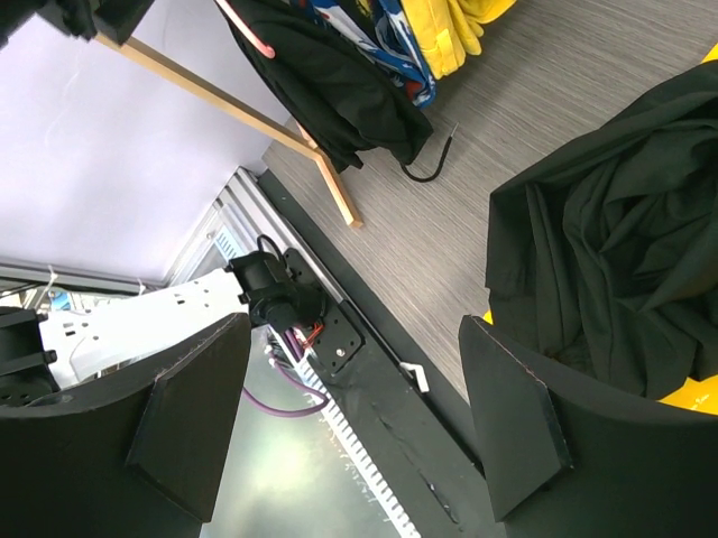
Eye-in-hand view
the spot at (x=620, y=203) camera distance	32cm
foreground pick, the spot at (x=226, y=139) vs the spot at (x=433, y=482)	the spot at (x=433, y=482)
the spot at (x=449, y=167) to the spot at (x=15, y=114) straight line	55cm
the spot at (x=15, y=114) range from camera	54cm
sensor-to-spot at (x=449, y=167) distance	55cm
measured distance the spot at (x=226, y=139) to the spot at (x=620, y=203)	61cm
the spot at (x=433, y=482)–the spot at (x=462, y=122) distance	43cm
